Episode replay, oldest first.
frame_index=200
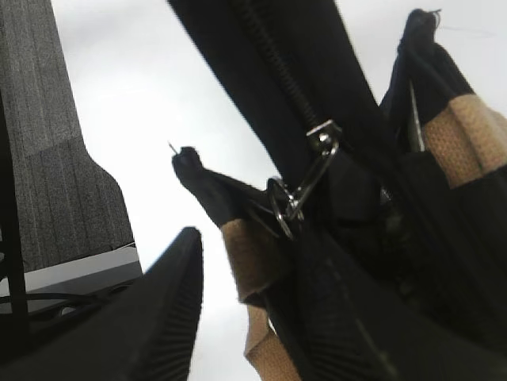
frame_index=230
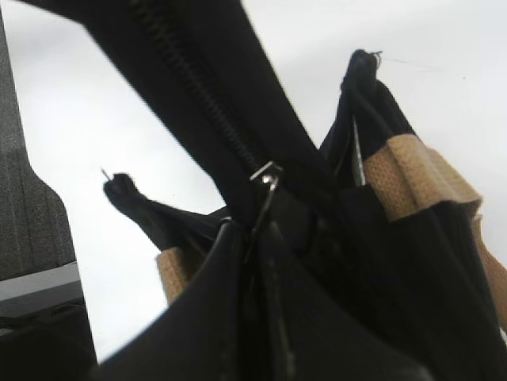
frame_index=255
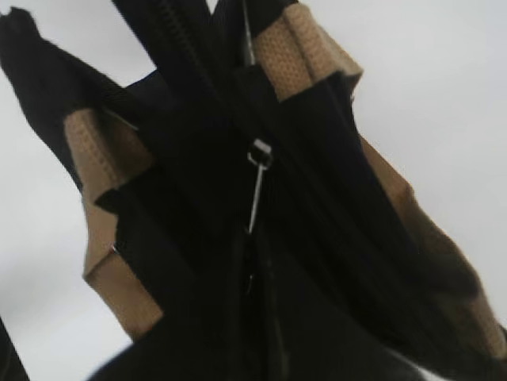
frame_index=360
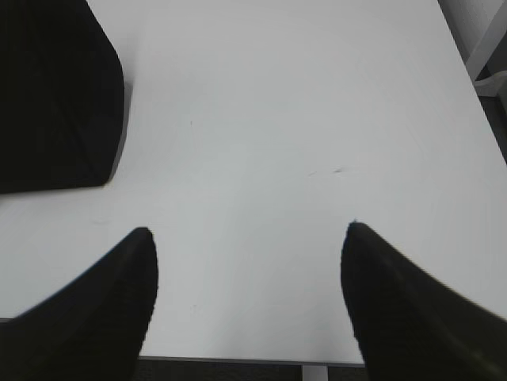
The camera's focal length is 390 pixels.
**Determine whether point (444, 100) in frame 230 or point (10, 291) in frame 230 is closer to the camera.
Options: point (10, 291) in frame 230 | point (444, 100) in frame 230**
point (444, 100) in frame 230

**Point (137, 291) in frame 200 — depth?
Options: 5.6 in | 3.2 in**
3.2 in

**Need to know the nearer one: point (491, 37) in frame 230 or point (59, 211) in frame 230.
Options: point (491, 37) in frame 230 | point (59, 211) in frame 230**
point (491, 37) in frame 230

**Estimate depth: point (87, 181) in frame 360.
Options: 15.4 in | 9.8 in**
15.4 in

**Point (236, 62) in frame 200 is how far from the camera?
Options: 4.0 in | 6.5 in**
4.0 in

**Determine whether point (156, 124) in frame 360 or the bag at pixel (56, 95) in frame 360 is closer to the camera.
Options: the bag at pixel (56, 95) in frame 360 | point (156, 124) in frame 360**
the bag at pixel (56, 95) in frame 360

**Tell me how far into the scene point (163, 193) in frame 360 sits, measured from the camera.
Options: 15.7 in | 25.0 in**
15.7 in

